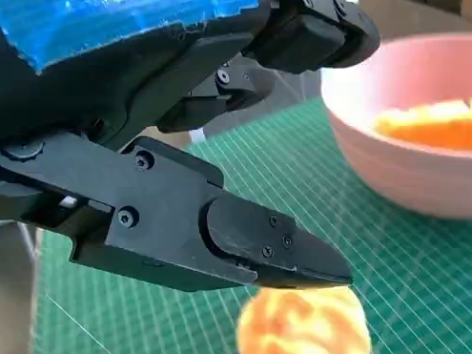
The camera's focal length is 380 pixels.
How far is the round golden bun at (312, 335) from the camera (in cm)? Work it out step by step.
Actual size: about 7.4 cm
Endpoints: (236, 335), (370, 335)
Size in pixels = 370 - 236 = 134 px
Depth = focal length * actual size / size in pixels = 380 * 7.4 / 134 = 21.0 cm
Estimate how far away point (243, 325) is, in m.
0.216
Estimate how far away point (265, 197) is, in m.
0.354
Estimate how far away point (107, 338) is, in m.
0.259
